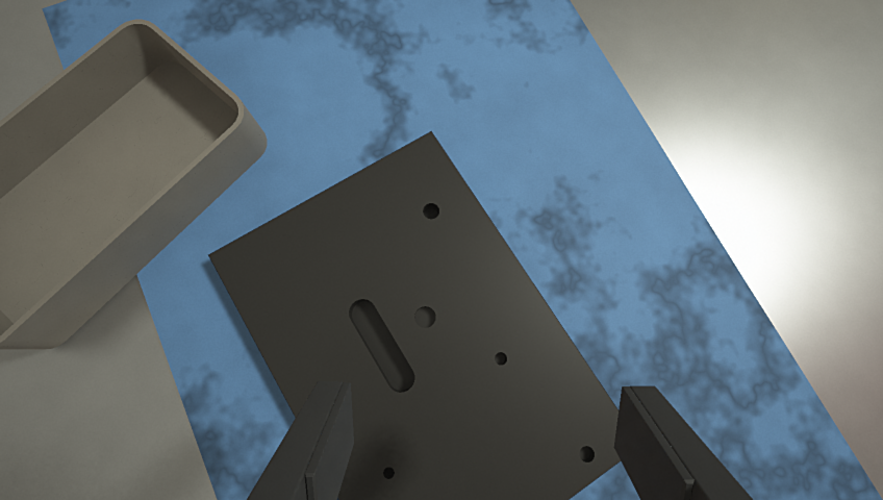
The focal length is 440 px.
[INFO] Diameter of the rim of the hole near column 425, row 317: 1.1 cm
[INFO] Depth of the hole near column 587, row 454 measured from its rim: 0.6 cm
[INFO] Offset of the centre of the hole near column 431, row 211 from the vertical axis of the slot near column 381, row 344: 7.5 cm
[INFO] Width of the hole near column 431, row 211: 0.9 cm
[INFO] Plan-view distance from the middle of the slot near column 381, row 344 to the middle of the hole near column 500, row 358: 6.1 cm
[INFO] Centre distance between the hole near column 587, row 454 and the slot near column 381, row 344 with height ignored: 11.5 cm
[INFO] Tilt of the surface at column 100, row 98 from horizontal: 90 degrees
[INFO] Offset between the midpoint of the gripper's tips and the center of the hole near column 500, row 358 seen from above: 2.6 cm
